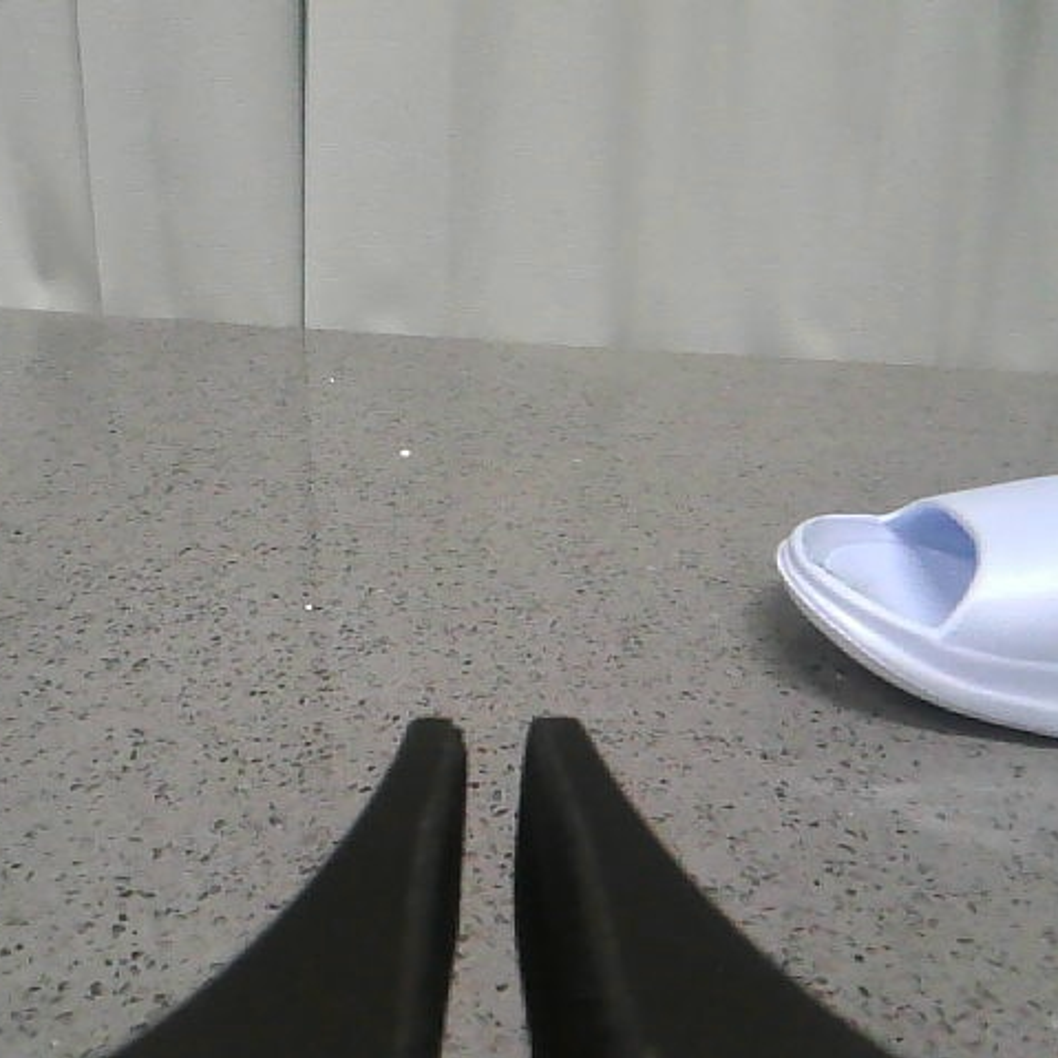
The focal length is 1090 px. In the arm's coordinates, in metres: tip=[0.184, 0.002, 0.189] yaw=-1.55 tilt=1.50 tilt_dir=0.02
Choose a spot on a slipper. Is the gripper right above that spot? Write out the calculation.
Slipper: at (1034, 606)
Spot straight below the gripper: below the picture
Offset right in the picture ~ 0.141 m
Offset up in the picture ~ 0.147 m
Picture right, in the arm's axes = (cos(yaw), sin(yaw)) = (cos(-1.55), sin(-1.55)) = (0.021, -1.000)
Picture up, in the arm's axes = (-sin(yaw), cos(yaw)) = (1.000, 0.021)
Move = offset right * picture right + offset up * picture up = 0.141 * (0.021, -1.000) + 0.147 * (1.000, 0.021) = (0.150, -0.138) m
Goal = tip + move = (0.184, 0.002) + (0.150, -0.138) = (0.334, -0.136) m
Distance to move = sqrt(0.150**2 + (-0.138)**2) = 0.204 m
Lined up (within 0.02 m)? 0.204 >= 0.02, so no
